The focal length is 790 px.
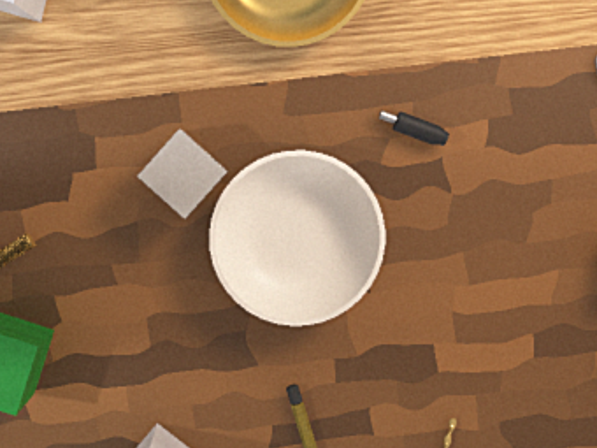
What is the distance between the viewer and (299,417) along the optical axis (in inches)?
19.12

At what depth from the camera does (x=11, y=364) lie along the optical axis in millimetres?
433

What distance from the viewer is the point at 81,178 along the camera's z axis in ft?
1.54

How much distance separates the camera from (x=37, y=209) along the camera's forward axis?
0.47 metres

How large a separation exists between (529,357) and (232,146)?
0.23 metres

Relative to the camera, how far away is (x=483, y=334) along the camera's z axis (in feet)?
1.64

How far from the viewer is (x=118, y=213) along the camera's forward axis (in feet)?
1.55

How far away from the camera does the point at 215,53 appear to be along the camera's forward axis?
18.56 inches

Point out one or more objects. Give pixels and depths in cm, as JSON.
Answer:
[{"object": "plug", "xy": [417, 127], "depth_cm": 47.2}, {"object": "bowl", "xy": [297, 238], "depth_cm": 48.0}, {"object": "pencil", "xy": [304, 427], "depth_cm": 48.7}, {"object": "block", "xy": [181, 173], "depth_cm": 44.0}]

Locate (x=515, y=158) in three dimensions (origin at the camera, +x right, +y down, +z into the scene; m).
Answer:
(0.131, -0.039, 0.491)

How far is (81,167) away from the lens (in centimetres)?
46.9

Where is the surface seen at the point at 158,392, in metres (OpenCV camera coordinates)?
(-0.087, 0.105, 0.485)

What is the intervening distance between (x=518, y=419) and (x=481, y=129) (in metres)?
0.18
